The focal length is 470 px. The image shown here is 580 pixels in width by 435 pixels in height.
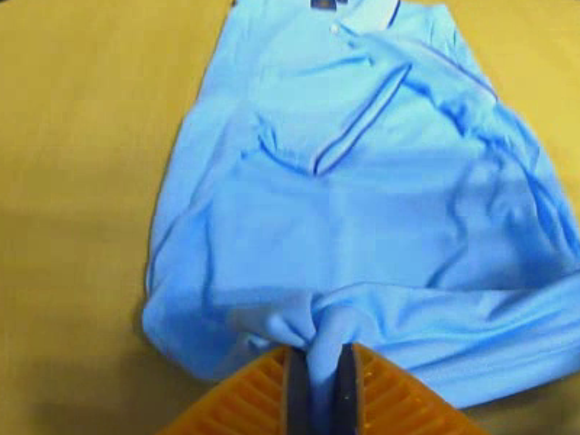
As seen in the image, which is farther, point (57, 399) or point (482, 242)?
point (482, 242)

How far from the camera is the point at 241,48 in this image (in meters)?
0.38

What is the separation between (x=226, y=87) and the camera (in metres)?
0.35

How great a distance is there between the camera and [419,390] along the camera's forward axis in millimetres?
114

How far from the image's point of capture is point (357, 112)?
349mm

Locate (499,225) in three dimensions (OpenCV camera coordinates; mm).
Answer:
(140, 10, 297)

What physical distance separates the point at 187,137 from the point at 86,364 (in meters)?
0.18

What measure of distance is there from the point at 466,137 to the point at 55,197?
1.004 ft

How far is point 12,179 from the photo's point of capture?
0.960 feet

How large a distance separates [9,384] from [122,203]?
0.503 feet

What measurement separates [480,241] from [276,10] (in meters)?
0.32

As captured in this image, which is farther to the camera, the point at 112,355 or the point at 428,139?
the point at 428,139

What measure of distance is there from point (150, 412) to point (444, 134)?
299 millimetres

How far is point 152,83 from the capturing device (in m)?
0.36

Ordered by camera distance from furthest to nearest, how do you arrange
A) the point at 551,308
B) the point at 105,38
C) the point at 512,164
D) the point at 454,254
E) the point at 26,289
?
the point at 105,38, the point at 512,164, the point at 454,254, the point at 26,289, the point at 551,308

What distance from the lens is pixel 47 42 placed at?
376mm

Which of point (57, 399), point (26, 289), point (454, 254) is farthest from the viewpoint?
point (454, 254)

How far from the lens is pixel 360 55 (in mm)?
388

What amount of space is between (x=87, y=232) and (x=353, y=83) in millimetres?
244

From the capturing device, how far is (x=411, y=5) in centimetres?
46.2

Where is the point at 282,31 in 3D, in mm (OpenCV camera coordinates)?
(-10, -194, 405)

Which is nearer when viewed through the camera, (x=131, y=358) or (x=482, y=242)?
(x=131, y=358)

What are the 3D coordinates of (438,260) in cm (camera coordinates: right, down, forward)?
(9.2, 3.2, 28.4)
